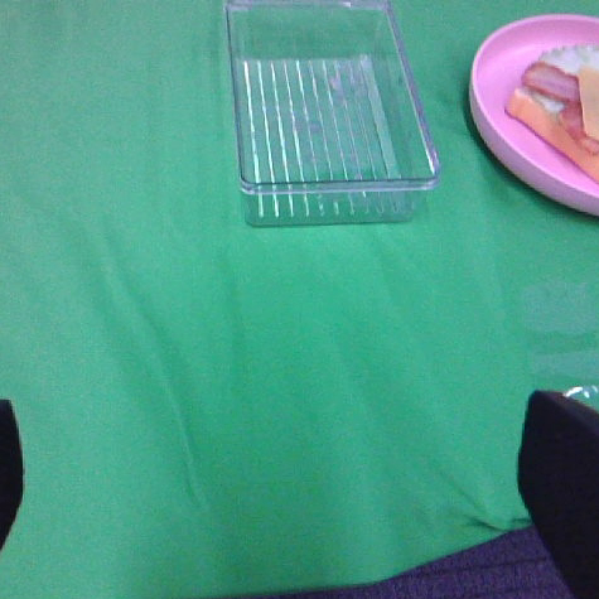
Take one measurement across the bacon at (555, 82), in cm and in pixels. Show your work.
Real size ≈ 4.3 cm
Endpoints: (525, 70), (578, 92)
Apparent size = √((578 - 525)² + (92 - 70)²) = 57 px
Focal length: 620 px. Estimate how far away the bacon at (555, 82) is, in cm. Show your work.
Depth = focal length · real size / apparent size = 620 · 4.3 / 57 = 46.8 cm
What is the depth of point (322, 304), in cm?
40.8
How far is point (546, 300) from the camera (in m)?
0.423
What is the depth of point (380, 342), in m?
0.397
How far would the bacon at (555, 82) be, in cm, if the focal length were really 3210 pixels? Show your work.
Depth = focal length · real size / apparent size = 3210 · 4.3 / 57 = 242.2 cm
